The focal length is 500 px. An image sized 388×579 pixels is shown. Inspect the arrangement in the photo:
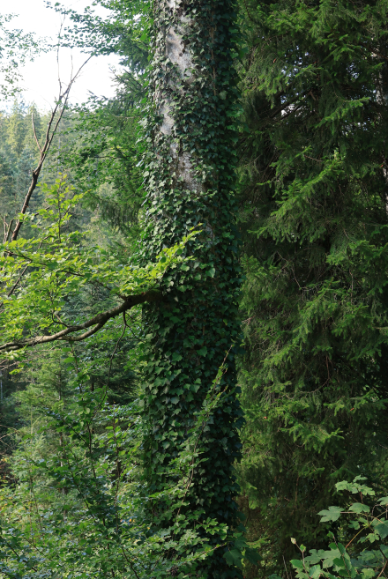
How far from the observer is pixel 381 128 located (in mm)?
5842

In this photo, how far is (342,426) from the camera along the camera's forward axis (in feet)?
20.0

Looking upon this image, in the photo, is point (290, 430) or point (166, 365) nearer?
point (166, 365)

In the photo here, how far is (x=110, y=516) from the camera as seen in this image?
11.2 ft

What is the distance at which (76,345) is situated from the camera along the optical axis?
7.21m

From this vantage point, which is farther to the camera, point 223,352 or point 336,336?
point 336,336

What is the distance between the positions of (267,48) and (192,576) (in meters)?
5.63

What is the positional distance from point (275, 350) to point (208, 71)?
11.4 ft

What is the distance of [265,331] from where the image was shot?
21.2 ft

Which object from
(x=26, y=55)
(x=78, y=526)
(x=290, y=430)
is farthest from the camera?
(x=26, y=55)

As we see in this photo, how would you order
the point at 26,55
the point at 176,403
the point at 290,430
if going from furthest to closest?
the point at 26,55 > the point at 290,430 > the point at 176,403

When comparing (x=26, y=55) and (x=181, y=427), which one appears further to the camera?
(x=26, y=55)

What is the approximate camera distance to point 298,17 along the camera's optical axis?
5663mm

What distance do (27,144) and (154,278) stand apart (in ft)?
110

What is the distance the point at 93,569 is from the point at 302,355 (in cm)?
355

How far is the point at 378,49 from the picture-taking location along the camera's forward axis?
19.4 feet

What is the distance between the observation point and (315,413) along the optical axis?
19.9 ft

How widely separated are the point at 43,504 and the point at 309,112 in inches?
251

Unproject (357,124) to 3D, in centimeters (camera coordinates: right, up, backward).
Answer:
(197, 199, -599)

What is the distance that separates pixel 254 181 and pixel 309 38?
1.90 m

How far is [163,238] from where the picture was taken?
14.7 feet

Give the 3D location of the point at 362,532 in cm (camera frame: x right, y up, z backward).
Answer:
(188, -270, -598)

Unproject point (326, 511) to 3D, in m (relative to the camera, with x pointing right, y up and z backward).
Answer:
(0.68, -1.14, -2.75)
